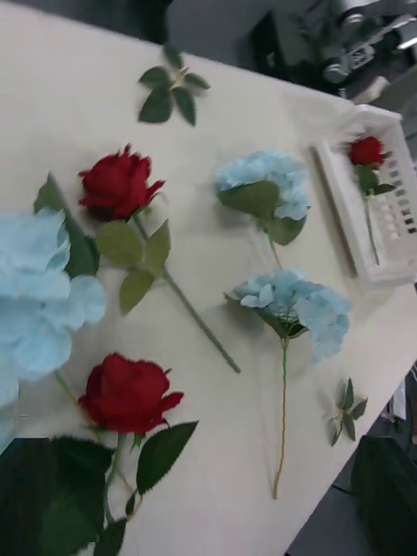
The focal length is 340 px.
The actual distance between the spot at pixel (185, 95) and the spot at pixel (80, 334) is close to 0.373 m.
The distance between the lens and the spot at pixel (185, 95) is 0.496 m.
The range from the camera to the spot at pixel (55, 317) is 0.206 m.
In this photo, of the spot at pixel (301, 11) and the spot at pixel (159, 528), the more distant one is the spot at pixel (301, 11).
